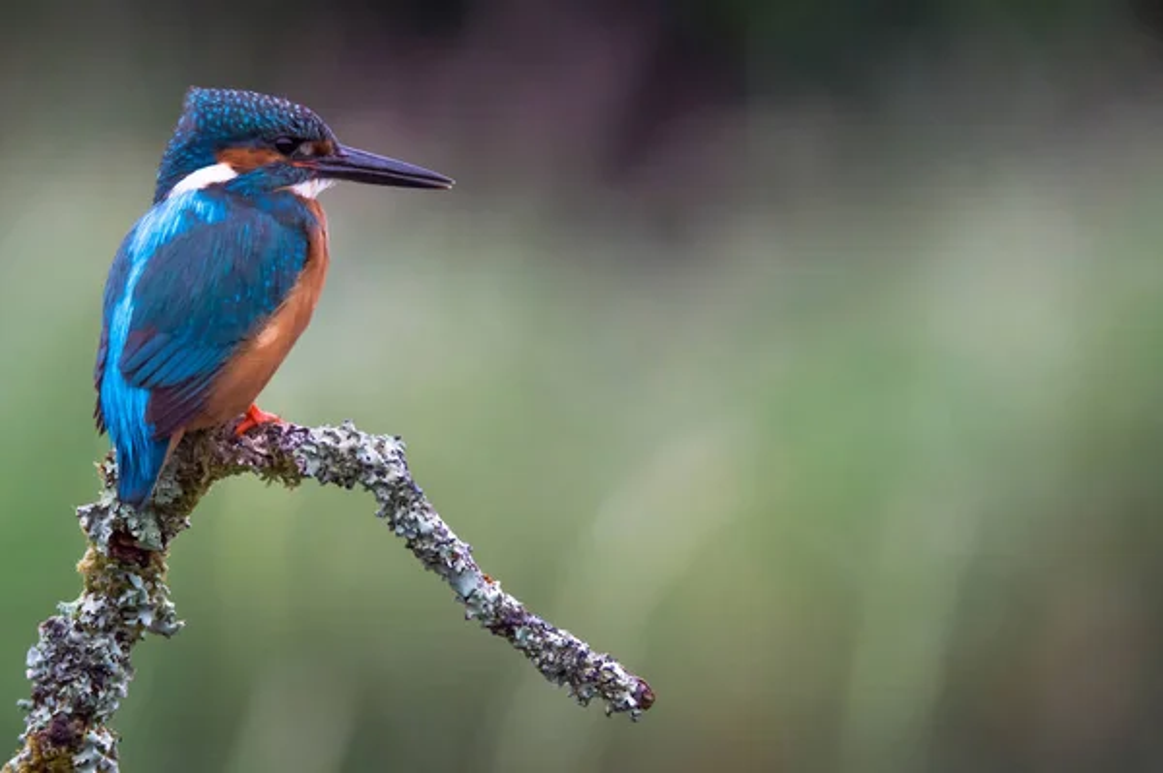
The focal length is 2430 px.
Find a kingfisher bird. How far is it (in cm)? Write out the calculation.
Location: (221, 274)
Endpoints: (117, 491), (303, 107)
Span in the image = √((303 − 117)² + (491 − 107)²) = 427 px
Real span ≈ 11.8 cm
Distance from the camera = focal length × real span ÷ span in the image = 2430 × 11.8 ÷ 427 = 67.2 cm
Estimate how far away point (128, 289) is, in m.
0.654
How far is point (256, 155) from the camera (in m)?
0.709
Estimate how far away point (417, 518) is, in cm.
56.2
